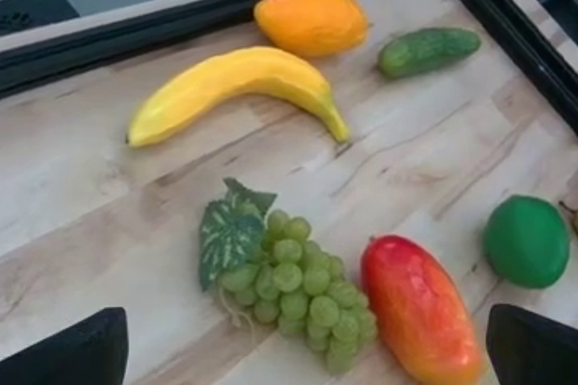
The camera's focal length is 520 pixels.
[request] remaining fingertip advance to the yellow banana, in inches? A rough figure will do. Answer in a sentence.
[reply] Ignoring sideways offset, the yellow banana is ahead of the fingertips along the gripper's pointing direction by 13 inches.
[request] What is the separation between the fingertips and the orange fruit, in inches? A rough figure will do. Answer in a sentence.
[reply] The Euclidean distance from the gripper fingertips to the orange fruit is 16 inches.
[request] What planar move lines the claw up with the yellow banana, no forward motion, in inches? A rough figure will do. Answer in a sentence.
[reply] In the wrist camera view, aligning the jaws with the yellow banana takes a move of 1 inch left and 2 inches up.
